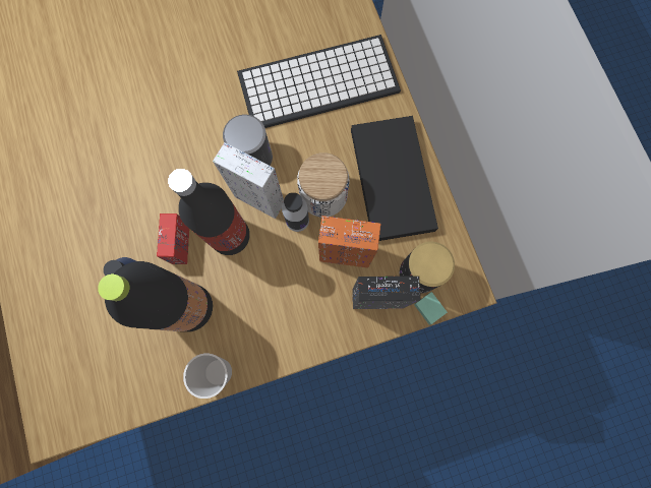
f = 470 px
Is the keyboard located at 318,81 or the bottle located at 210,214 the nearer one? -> The bottle.
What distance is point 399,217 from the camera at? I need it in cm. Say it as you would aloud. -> Eighty-five centimetres.
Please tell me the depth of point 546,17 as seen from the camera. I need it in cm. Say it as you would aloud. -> Eighty centimetres.
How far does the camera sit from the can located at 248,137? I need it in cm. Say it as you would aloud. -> Seventy-nine centimetres.
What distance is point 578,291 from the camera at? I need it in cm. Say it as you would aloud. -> One hundred sixty centimetres.
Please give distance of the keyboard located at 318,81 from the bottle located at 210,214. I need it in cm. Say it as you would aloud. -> Forty-one centimetres.
